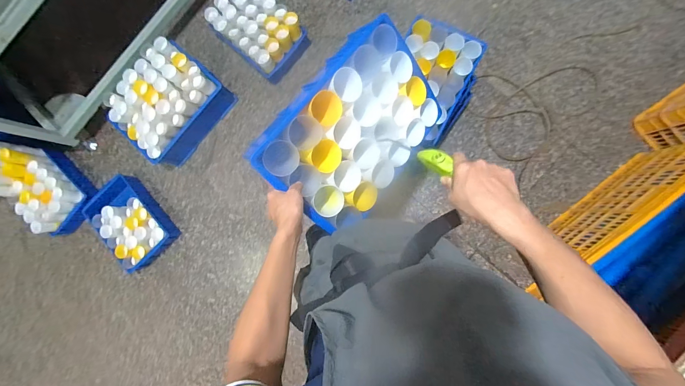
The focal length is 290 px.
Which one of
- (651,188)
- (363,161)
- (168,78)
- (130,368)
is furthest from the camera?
(130,368)

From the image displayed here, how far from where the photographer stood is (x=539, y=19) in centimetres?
119.9

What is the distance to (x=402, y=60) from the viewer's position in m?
0.62

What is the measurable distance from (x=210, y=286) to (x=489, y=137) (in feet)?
4.62

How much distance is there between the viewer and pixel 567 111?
1.20 meters

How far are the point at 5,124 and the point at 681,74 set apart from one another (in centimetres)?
267.0

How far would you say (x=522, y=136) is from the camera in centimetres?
121.6

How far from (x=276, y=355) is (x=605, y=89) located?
5.010ft

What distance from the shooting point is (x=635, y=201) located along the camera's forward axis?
93.1 cm

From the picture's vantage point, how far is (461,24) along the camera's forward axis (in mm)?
1223

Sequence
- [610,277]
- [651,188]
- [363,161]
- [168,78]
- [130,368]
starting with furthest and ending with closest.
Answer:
[130,368], [168,78], [610,277], [651,188], [363,161]

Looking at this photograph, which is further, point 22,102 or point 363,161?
point 22,102

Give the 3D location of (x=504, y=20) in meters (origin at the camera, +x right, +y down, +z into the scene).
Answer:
(0.658, -0.697, 1.194)

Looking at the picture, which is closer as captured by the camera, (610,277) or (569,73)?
(610,277)

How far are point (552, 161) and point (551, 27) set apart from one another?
557mm

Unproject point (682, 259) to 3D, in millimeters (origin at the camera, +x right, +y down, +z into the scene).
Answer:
(1122, 218, 972)

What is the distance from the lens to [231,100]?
1.36m

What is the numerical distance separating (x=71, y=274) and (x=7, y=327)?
0.36 meters

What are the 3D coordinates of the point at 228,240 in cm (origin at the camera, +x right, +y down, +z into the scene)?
(-53.2, 22.1, 137.1)

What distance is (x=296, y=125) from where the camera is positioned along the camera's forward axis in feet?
2.00

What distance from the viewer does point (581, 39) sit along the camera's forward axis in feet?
3.90

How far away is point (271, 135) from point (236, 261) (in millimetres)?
1018

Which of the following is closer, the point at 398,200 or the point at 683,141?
the point at 398,200
